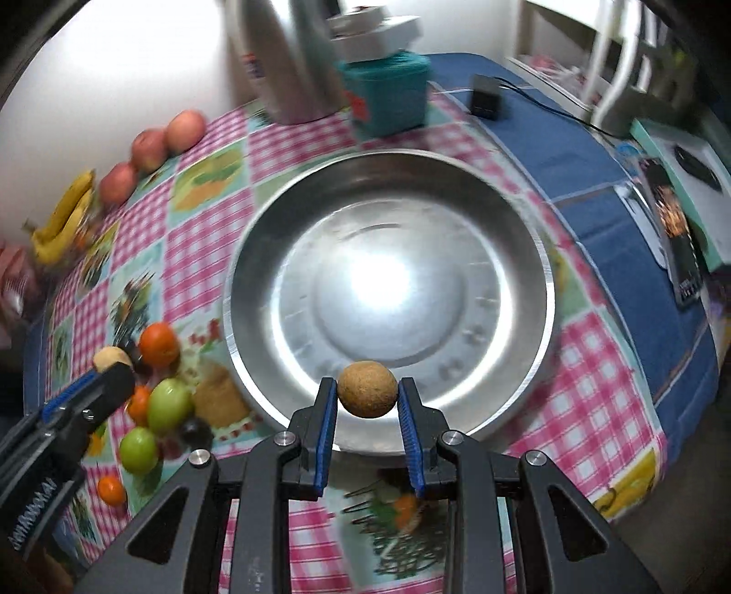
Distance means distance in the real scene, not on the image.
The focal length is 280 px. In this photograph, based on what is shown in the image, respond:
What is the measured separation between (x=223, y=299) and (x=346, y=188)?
0.134 metres

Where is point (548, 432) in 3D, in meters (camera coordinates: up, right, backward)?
(-0.076, 0.120, -0.141)

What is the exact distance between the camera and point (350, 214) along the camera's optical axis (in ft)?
0.744

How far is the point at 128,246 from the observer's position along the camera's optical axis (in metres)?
0.272

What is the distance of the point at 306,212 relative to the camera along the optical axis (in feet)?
0.726

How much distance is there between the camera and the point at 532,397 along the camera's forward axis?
0.155 metres

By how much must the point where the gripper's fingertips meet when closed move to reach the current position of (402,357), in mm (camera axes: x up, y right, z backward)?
(8, 25, -55)

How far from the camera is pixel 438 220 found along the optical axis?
21.2cm

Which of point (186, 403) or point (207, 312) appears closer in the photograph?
point (186, 403)

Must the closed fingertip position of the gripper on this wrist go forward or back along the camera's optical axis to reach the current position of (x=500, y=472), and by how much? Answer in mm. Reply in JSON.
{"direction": "back", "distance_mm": 64}

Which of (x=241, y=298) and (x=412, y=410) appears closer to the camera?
(x=412, y=410)

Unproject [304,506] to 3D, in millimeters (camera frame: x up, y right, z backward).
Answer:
(-128, -40, -153)

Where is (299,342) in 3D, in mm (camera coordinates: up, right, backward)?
(-20, -47, -198)

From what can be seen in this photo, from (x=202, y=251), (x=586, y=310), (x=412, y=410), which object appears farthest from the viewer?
(x=202, y=251)

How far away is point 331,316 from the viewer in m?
0.201

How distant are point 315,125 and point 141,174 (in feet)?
1.084

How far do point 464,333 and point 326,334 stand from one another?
0.314 ft

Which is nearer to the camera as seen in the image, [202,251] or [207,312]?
[207,312]

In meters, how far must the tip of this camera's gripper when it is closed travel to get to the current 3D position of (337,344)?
0.069

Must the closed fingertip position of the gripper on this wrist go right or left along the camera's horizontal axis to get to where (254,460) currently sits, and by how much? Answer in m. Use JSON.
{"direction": "left", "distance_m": 0.030}

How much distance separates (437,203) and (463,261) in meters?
0.056

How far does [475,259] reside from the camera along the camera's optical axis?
0.647ft

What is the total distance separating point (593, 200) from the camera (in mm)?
202

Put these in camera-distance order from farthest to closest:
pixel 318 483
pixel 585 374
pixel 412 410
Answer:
pixel 585 374 > pixel 412 410 > pixel 318 483

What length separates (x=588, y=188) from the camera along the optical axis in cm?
20.7

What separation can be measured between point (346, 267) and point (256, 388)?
11.0 cm

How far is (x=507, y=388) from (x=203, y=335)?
23.2 centimetres
